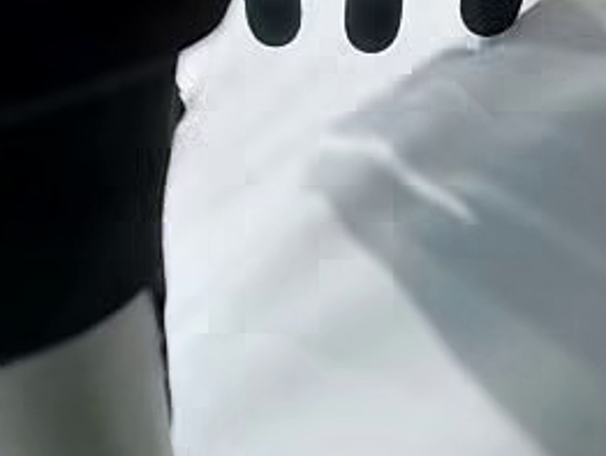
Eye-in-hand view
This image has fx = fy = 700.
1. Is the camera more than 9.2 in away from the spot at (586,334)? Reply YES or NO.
NO
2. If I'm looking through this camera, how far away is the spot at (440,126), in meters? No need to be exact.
0.19 m
